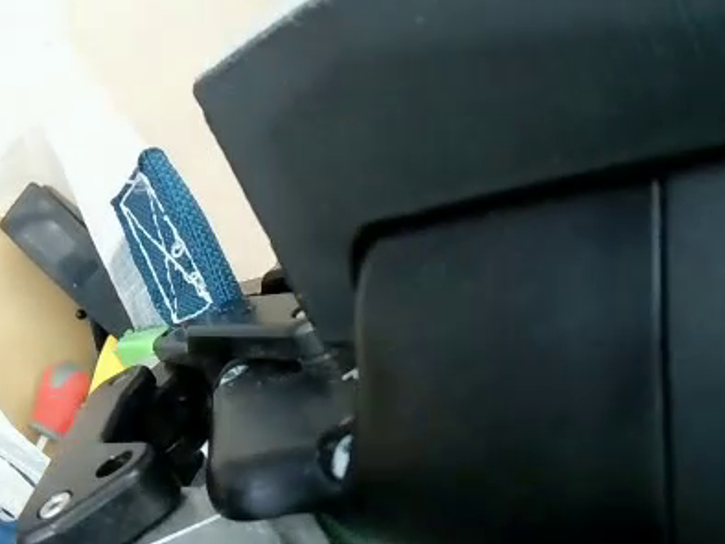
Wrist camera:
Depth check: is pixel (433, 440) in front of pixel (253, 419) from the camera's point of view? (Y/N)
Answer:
Y.
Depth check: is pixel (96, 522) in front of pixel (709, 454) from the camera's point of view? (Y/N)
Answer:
N.
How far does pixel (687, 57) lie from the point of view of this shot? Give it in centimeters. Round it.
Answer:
Depth: 4 centimeters.
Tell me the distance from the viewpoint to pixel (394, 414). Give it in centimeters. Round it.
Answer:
Its depth is about 6 centimeters.
